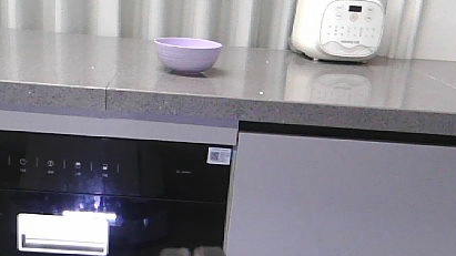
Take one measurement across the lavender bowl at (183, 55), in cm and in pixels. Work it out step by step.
Real size: about 11.5 cm
Endpoints: (158, 55), (218, 55)
Size in pixels = 218 - 158 = 60 px
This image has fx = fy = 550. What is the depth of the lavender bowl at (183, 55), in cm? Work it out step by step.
Distance = focal length * real size / size in pixels = 550 * 11.5 / 60 = 105.4 cm
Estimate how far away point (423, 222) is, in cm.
101.1
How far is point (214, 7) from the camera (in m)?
1.517
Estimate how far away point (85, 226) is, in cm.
101.0
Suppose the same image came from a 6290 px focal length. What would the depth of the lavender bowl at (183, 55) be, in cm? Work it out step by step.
Distance = focal length * real size / size in pixels = 6290 * 11.5 / 60 = 1205.6 cm
